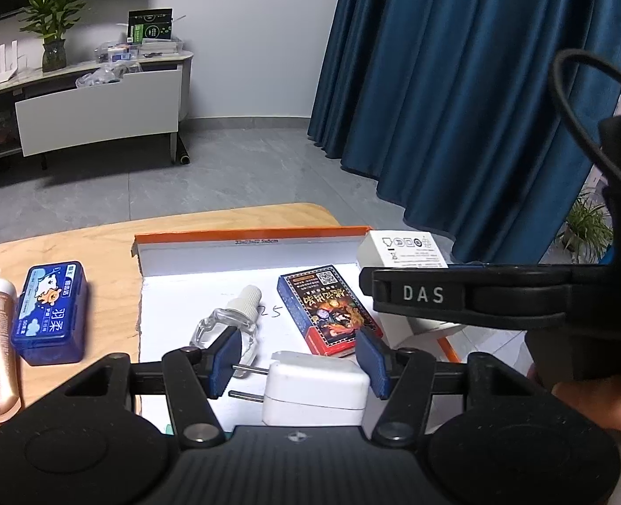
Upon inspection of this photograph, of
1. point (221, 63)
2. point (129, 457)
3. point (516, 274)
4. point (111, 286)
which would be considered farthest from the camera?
point (221, 63)

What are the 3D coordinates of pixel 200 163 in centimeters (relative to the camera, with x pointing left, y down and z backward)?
(43.1, -35.2, -121.5)

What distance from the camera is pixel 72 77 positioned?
760 mm

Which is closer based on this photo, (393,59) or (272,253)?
(272,253)

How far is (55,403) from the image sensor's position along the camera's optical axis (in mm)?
53

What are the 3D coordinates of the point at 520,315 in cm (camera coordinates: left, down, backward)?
(-6.3, 1.8, -8.2)

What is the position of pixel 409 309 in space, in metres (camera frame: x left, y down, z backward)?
(-0.038, 0.022, -0.122)

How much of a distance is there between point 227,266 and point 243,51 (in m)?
1.38

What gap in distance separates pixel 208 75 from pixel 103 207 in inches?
31.72

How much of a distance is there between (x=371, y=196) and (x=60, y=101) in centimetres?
118.1

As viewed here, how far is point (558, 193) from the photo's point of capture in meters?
0.64

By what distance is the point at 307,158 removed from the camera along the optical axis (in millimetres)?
1424

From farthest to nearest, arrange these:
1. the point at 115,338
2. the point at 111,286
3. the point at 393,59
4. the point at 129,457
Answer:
the point at 393,59
the point at 111,286
the point at 115,338
the point at 129,457

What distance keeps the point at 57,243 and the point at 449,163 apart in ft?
3.42

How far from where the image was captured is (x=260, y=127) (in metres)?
1.60

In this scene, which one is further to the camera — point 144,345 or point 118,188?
point 118,188

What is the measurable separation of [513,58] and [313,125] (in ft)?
3.40

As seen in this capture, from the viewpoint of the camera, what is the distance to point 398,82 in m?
1.11

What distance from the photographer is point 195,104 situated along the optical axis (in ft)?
4.50

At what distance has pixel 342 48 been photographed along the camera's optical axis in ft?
4.11

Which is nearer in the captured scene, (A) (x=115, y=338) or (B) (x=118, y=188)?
(A) (x=115, y=338)

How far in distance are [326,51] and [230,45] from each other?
446 mm

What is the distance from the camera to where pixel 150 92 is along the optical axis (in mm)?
874
